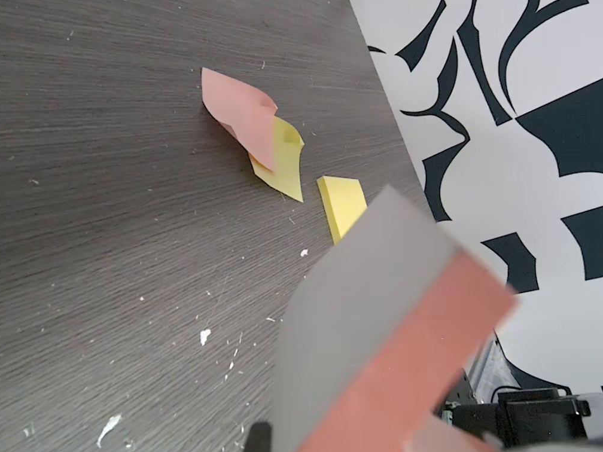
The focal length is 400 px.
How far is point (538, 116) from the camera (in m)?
0.64
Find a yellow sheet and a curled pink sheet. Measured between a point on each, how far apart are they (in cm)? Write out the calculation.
Yellow sheet: pixel (343, 199), depth ≈ 45.3 cm
Curled pink sheet: pixel (240, 105), depth ≈ 35.0 cm
Offset across the image ≈ 12.8 cm
Depth offset = 45.3 − 35.0 = 10.3 cm
Distance = √(offset across the image² + depth offset²) = √(12.8² + 10.3²) = 16.4 cm
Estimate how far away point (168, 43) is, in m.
0.32
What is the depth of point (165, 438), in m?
0.22
